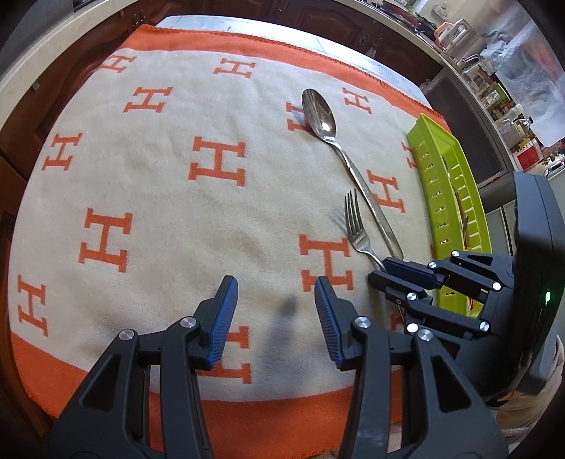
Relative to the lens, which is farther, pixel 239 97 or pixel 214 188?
pixel 239 97

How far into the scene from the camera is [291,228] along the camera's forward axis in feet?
0.539

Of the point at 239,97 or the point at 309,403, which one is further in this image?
the point at 239,97

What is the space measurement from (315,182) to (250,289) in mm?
104

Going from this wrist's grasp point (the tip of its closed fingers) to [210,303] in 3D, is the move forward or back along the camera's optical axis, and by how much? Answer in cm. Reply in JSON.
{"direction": "back", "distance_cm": 3.7}

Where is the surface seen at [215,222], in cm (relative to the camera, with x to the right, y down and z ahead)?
(-4.3, 0.0, 14.9)

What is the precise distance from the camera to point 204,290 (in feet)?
0.433

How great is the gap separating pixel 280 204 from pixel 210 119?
10.3 centimetres

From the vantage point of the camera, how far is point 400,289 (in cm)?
14.0

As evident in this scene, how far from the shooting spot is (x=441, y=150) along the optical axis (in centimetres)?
28.4

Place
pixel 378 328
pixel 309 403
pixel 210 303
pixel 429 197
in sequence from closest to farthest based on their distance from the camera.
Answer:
pixel 378 328
pixel 210 303
pixel 309 403
pixel 429 197

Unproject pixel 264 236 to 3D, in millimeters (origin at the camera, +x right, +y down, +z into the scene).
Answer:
(-9, 10, 156)

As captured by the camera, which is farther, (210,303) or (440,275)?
(440,275)

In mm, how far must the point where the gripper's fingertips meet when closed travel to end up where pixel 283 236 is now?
39

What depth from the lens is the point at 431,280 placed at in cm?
13.4

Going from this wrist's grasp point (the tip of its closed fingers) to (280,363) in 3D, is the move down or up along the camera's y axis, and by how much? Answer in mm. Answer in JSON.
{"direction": "down", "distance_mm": 63}

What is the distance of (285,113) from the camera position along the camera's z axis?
8.07 inches

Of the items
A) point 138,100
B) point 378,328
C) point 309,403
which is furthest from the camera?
point 138,100

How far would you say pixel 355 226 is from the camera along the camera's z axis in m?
0.180

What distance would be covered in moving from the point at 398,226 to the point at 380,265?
5.5 cm

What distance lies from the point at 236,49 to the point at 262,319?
1.069 feet

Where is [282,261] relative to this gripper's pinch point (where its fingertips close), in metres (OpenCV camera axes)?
(0.004, -0.007, 0.023)

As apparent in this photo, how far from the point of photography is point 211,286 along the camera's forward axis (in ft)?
0.440

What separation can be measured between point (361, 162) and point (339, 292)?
0.136m

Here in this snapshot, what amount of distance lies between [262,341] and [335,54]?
1.523ft

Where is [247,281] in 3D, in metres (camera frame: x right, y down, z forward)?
(-0.020, 0.040, 0.142)

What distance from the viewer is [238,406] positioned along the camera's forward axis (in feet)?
0.355
